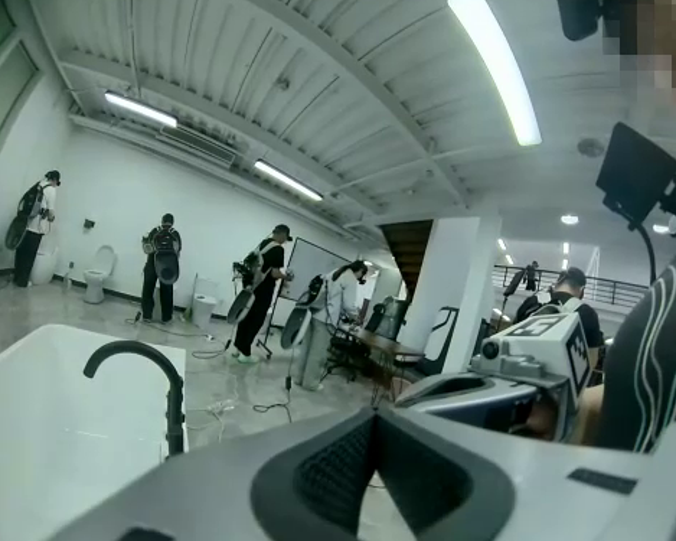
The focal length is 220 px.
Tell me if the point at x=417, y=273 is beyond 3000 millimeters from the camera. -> yes
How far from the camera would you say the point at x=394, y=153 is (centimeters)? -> I'd say 234.1 centimeters.
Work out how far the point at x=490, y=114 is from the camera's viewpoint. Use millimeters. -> Depth: 1322 millimeters.
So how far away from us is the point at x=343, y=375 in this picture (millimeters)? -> The point at x=343, y=375 sits about 2619 millimeters away.
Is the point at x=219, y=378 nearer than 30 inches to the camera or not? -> no
